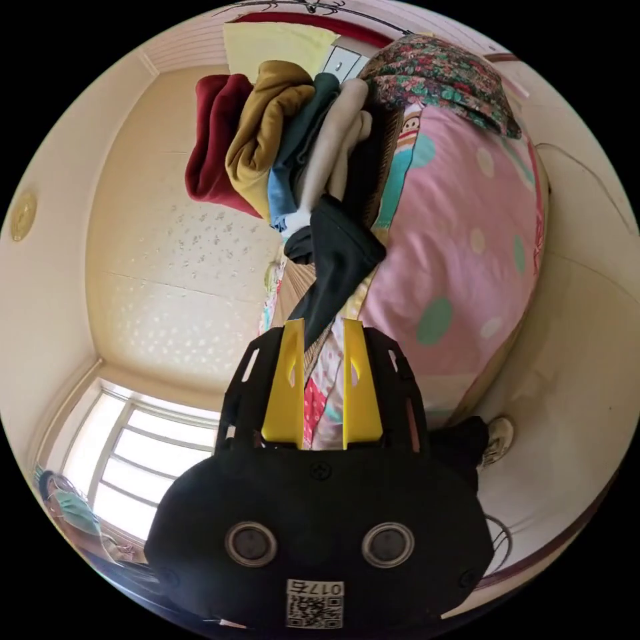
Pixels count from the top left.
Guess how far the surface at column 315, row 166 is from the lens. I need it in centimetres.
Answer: roughly 20.6 cm
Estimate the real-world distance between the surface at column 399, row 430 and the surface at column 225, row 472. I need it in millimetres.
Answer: roughly 61 mm
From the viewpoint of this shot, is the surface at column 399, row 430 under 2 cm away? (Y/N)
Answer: N
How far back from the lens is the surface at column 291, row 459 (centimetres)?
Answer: roughly 4.7 cm
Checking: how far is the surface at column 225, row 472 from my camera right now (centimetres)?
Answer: roughly 4.2 cm
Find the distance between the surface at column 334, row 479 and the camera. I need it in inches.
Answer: roughly 1.7 in
